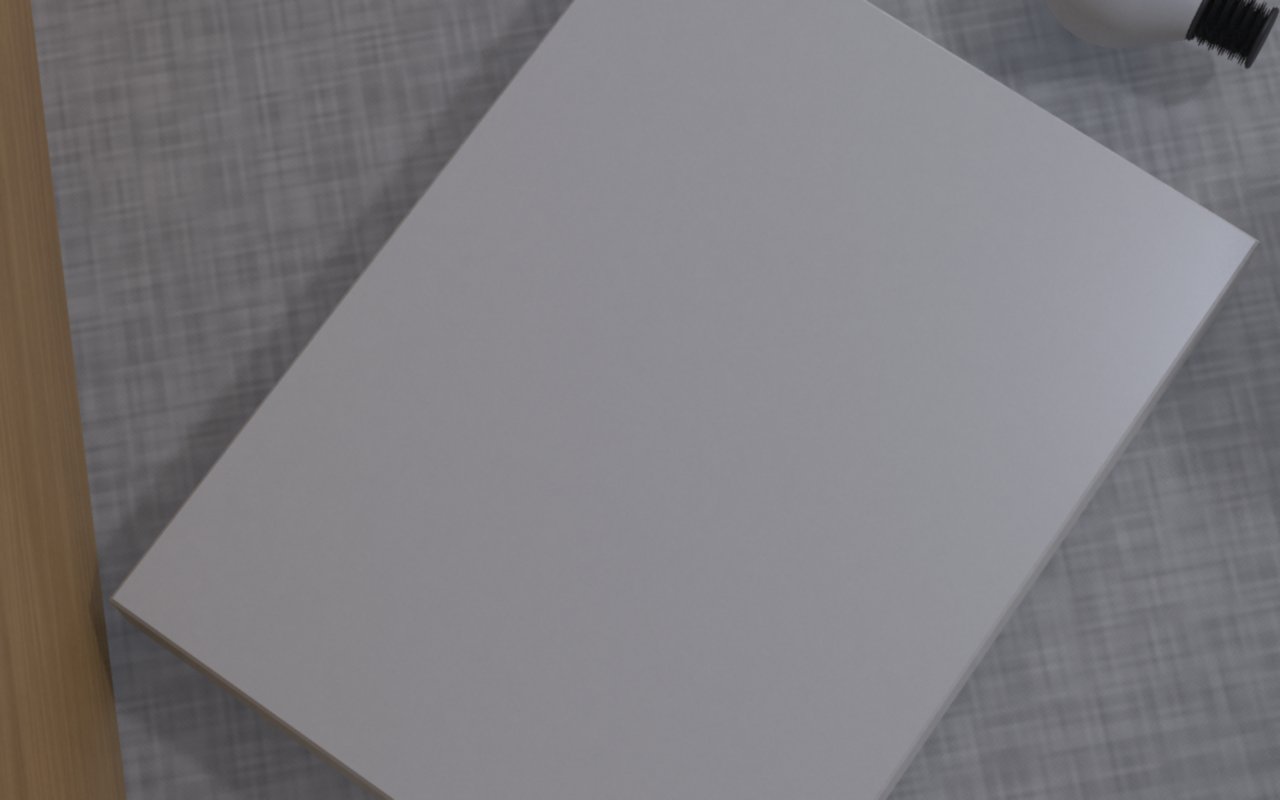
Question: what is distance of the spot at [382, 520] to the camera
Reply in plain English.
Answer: It's 65.7 cm away.

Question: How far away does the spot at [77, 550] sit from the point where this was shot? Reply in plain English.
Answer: Roughly 66.0 cm from the viewpoint.

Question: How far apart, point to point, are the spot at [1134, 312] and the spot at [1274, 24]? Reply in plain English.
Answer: Around 9.8 cm, point to point.

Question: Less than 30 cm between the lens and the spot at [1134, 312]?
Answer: no

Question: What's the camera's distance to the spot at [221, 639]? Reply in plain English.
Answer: The spot at [221, 639] sits about 65.0 cm away.

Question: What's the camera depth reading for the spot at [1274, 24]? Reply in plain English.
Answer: Close to 71.2 cm.

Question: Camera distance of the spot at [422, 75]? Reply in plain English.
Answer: Roughly 71.8 cm.

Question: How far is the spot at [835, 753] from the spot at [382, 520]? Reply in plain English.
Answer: I get 11.7 cm.

